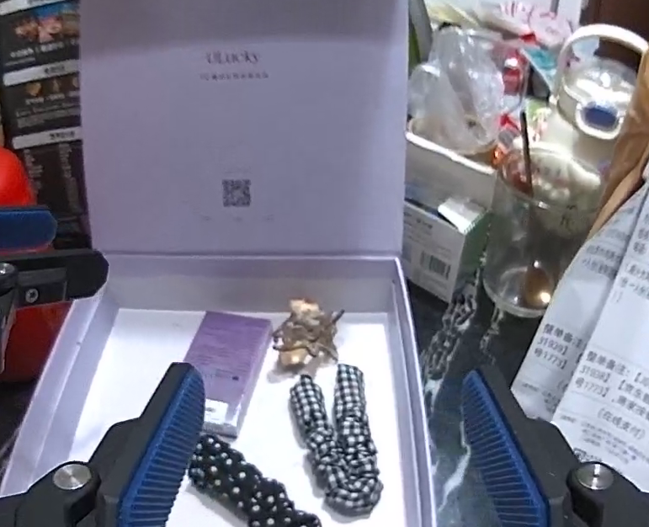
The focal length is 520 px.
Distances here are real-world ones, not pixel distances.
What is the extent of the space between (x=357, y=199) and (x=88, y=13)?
0.744 ft

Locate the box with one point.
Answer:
(388, 316)

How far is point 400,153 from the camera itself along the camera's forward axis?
32.8 cm

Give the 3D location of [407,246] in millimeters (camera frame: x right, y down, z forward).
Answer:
(64, -13, 398)

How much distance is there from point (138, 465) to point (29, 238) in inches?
5.72

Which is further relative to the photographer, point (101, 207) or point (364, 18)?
point (101, 207)

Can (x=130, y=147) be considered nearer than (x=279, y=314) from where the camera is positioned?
Yes

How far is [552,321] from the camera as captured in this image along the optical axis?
0.252m

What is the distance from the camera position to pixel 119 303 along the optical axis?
38.5 centimetres

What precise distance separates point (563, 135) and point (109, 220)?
1.187ft

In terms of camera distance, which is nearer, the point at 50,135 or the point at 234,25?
the point at 234,25

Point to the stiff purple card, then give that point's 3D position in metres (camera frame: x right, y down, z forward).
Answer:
(226, 359), at (-0.065, 0.064, 0.337)

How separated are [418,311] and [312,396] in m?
0.124

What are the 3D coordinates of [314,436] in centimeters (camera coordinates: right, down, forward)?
(-0.6, 9.9, 28.5)

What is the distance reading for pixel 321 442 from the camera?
0.927 feet

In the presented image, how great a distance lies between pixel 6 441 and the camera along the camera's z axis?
0.297 m

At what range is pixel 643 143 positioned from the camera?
0.219m

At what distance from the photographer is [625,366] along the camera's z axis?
227 millimetres

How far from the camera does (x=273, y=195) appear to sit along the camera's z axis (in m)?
0.340
